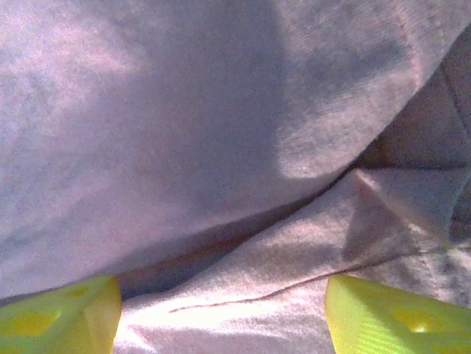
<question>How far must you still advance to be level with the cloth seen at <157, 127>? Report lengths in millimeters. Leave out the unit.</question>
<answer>42</answer>
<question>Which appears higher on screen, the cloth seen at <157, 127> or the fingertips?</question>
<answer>The cloth seen at <157, 127></answer>
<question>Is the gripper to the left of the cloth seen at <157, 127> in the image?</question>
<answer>No</answer>
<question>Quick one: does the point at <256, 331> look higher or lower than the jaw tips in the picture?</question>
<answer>Lower</answer>
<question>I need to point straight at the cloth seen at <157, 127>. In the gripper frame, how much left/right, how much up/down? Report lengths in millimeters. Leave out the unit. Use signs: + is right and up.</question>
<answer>[-24, 38]</answer>
